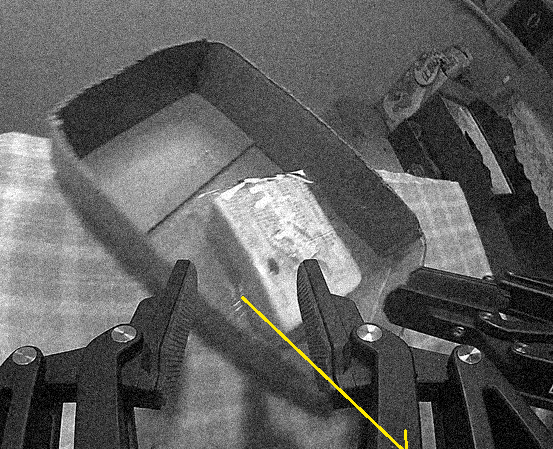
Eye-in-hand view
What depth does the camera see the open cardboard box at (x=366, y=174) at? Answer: 27.8 centimetres
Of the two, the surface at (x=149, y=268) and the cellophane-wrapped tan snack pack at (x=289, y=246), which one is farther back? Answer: the cellophane-wrapped tan snack pack at (x=289, y=246)
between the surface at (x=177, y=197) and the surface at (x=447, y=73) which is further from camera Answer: the surface at (x=447, y=73)
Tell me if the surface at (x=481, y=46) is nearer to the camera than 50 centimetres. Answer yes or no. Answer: no
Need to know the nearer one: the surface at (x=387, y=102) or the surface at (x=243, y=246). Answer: the surface at (x=243, y=246)
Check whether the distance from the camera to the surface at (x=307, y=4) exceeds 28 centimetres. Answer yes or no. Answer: yes
